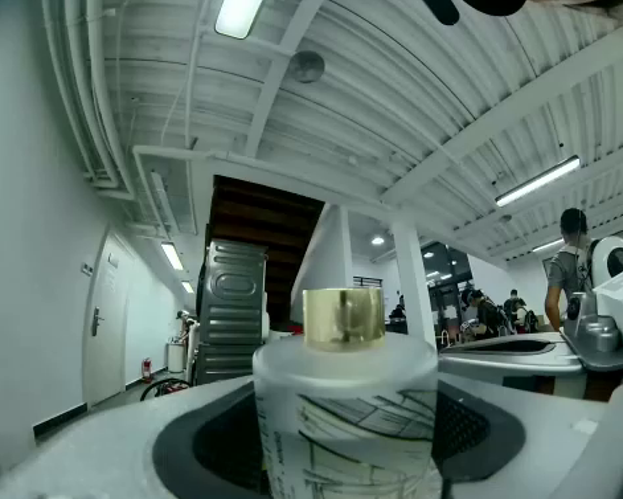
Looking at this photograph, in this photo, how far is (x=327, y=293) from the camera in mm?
67

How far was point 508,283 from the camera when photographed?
4.031 m

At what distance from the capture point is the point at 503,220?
209.0 centimetres

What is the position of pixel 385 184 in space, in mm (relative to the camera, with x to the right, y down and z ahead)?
(877, -810, 2295)

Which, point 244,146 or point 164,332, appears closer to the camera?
point 244,146

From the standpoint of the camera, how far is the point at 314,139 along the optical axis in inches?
70.42

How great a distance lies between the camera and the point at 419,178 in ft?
6.495

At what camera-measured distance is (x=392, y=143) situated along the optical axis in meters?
1.757

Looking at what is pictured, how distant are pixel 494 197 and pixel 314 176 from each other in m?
2.465

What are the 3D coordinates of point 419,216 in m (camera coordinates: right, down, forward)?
(1.567, -0.525, 2.662)

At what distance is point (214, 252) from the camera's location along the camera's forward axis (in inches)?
61.49

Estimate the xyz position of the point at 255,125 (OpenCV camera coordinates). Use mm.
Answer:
(-455, -986, 1487)

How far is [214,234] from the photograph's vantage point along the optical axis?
2.292 metres

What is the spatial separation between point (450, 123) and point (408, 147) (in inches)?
18.43

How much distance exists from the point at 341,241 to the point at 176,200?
215.0 centimetres

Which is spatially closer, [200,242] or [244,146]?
[244,146]

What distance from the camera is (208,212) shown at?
2.335 m

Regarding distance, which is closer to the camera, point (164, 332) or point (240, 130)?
point (240, 130)

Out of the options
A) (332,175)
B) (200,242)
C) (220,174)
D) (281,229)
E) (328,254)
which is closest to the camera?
(220,174)

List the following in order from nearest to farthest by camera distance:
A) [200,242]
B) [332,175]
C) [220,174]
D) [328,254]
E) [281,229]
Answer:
[220,174] < [332,175] < [328,254] < [281,229] < [200,242]

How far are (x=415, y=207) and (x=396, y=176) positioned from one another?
0.767 m

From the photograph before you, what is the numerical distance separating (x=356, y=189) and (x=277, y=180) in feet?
2.864

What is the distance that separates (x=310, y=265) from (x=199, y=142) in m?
1.933
